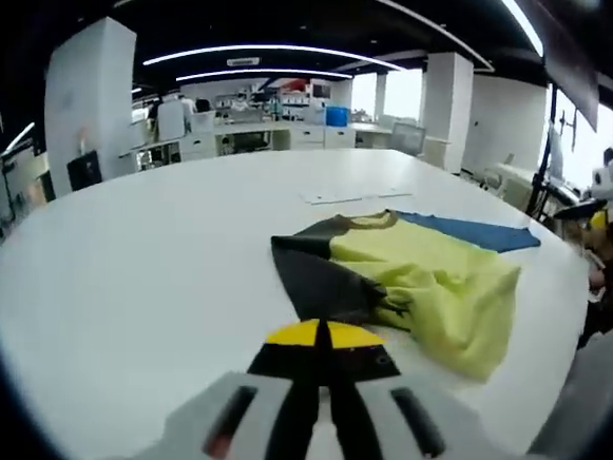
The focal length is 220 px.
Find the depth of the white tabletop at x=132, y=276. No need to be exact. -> 11 inches
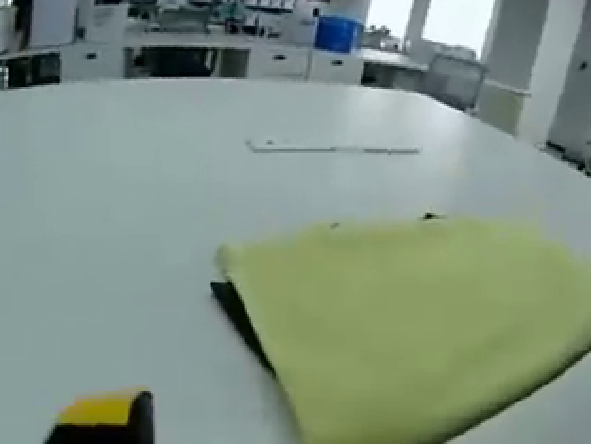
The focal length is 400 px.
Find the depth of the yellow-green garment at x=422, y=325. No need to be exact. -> 11 inches
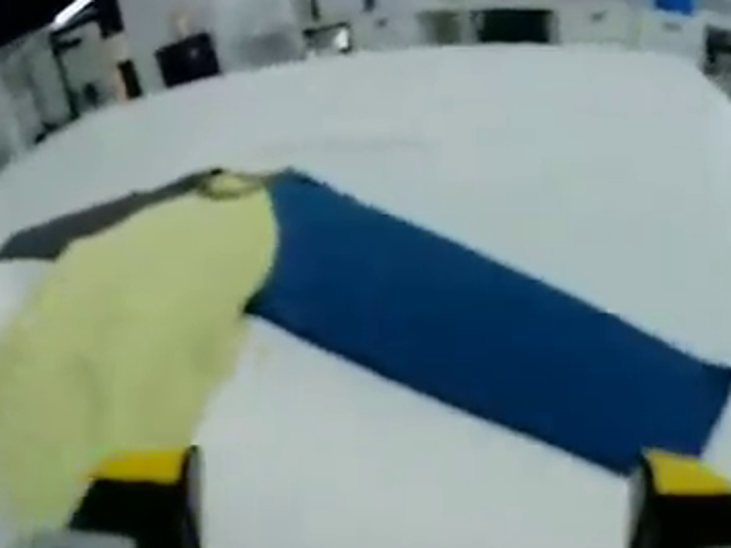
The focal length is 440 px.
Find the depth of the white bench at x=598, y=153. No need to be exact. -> 16 inches
